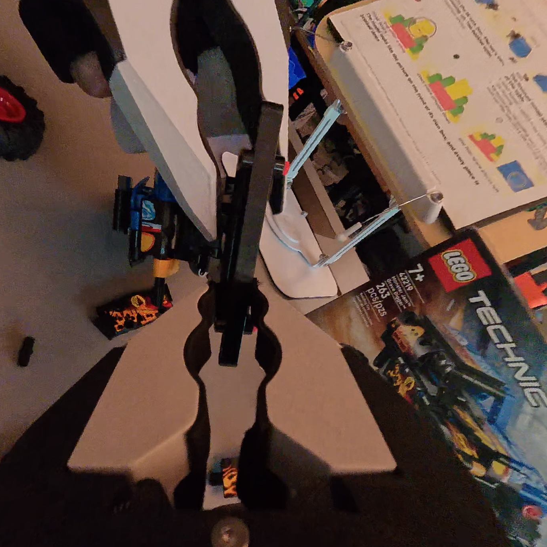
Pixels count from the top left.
Hey, which is nearer the camera, pixel (379, 18) or pixel (34, 60)?
Answer: Pixel (34, 60).
Report the depth value at pixel (266, 478). Measure in m.
Answer: 0.198 m.
what is distance of pixel (337, 289) to the camera
Measure in m.
Answer: 0.513 m.
So how far away from us is pixel (17, 537) in this picture in m?
Answer: 0.042 m.
Is pixel (426, 235) nearer the camera than pixel (426, 32), or is it the reverse?
Answer: Pixel (426, 235).
